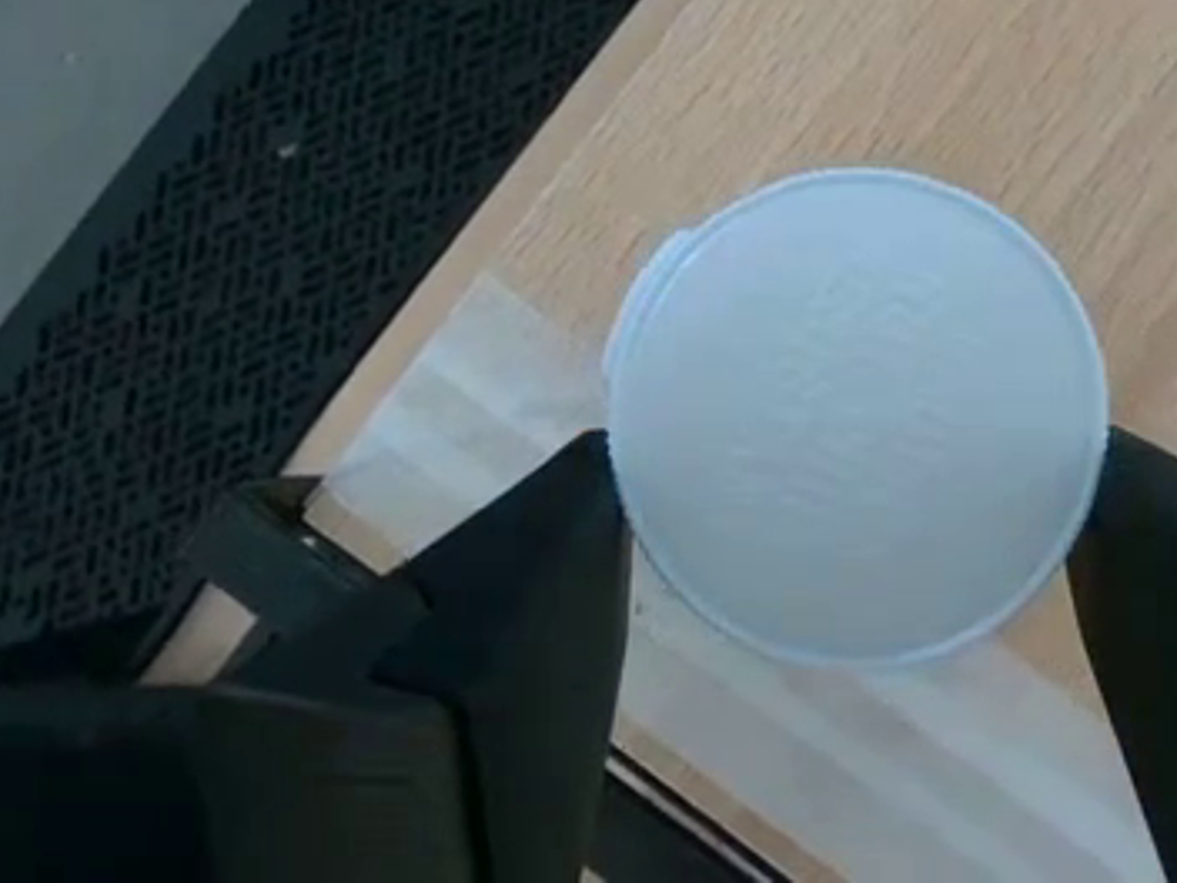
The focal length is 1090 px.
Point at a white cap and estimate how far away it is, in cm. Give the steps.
Pixel: (850, 362)
Endpoints: (610, 416), (1108, 416)
Apparent size = 1108 - 610 = 498 px
Physical size: about 4.3 cm
Depth = focal length * physical size / apparent size = 1090 * 4.3 / 498 = 9.4 cm
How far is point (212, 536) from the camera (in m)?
0.14
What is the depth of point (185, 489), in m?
0.59
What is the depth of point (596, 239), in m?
0.18
